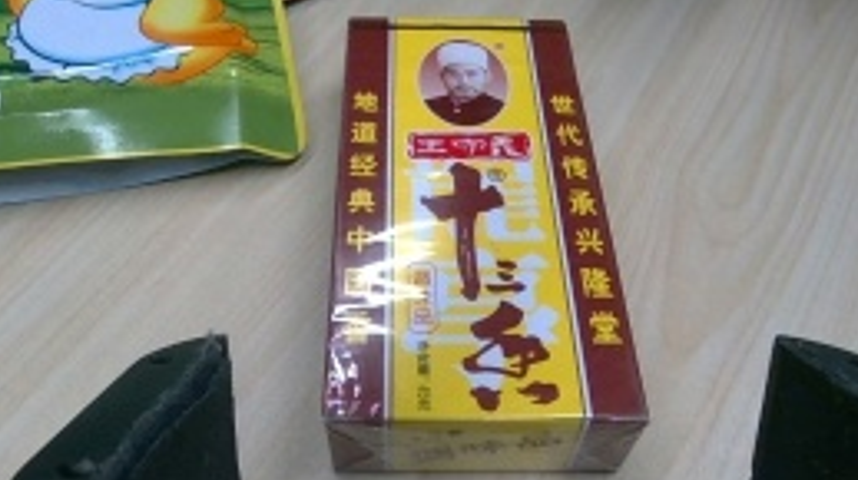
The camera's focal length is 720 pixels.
What's the minimum gripper opening that fits around the small maroon-and-yellow seasoning box in mm? Reply in plain English.
The small maroon-and-yellow seasoning box measures 57 mm across.

How far away from the viewer does the small maroon-and-yellow seasoning box sit in mm? Reply in plain English.
The camera is separated from the small maroon-and-yellow seasoning box by 135 mm.

